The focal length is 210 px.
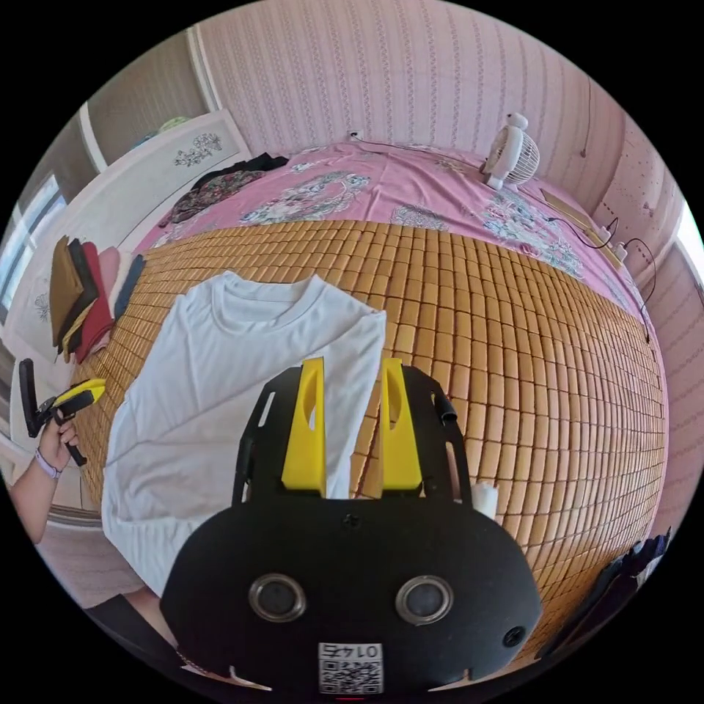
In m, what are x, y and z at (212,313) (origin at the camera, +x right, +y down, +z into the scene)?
(-0.232, -0.075, 0.286)

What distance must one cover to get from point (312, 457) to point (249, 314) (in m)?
0.27

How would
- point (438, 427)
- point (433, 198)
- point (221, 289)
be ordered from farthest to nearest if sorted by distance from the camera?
1. point (433, 198)
2. point (221, 289)
3. point (438, 427)

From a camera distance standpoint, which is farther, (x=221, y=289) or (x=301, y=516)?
(x=221, y=289)

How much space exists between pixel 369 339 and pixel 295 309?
0.11 m

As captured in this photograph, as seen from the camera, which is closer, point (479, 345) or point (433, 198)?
point (479, 345)

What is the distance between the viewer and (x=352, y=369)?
22.1 centimetres

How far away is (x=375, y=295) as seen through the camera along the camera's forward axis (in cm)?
26.4

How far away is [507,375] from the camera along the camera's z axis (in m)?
0.20

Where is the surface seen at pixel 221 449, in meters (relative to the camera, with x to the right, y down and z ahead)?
(-0.154, 0.105, 0.197)

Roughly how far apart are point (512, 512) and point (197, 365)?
1.428ft

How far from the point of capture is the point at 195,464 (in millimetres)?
188

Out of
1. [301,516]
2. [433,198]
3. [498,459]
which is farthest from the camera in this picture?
[433,198]

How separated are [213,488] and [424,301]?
344 millimetres

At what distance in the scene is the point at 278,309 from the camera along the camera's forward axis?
270mm

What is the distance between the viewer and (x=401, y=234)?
323 millimetres

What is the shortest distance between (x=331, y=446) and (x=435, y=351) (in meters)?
0.15

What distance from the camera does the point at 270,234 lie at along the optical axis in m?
0.37

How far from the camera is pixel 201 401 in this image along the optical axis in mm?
226

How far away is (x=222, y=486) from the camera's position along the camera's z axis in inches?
6.98

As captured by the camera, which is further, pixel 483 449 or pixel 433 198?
pixel 433 198

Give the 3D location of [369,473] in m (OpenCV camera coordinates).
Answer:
(0.014, 0.108, 0.178)

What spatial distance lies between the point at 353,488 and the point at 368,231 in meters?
0.39
